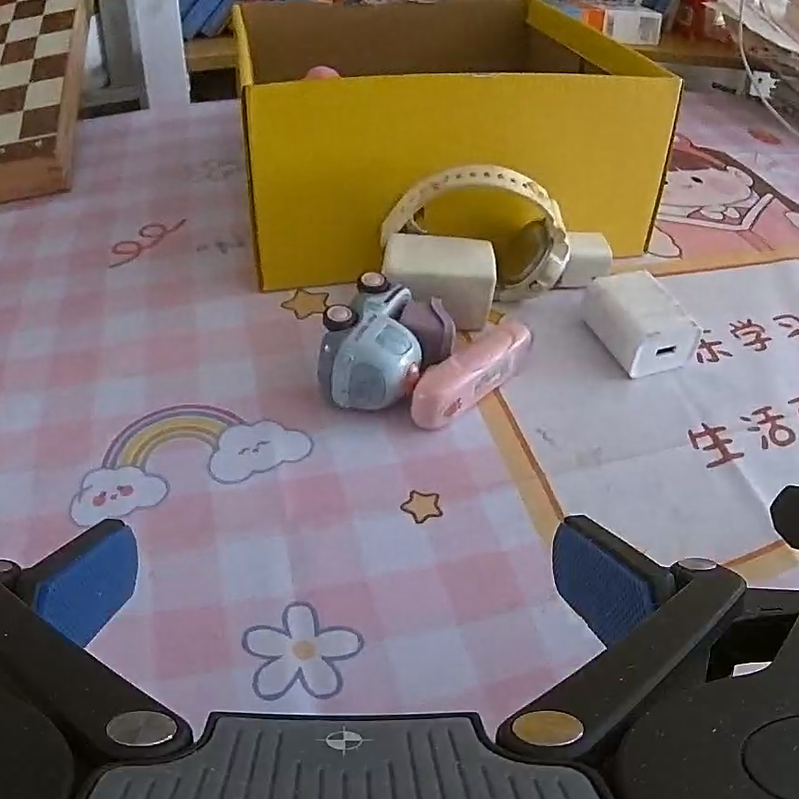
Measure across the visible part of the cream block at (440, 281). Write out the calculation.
Physical size ≈ 5.3 cm
Edges: (386, 274), (495, 288)
Size in pixels = √((495 − 386)² + (288 − 274)²) = 110 px
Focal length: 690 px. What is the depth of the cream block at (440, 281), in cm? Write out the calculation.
Depth = focal length × physical size / size in pixels = 690 × 5.3 / 110 = 33.2 cm
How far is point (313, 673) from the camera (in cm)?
21.4
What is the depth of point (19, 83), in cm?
46.9
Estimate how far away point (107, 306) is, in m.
0.37
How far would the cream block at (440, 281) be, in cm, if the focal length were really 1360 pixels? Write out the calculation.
Depth = focal length × physical size / size in pixels = 1360 × 5.3 / 110 = 65.5 cm
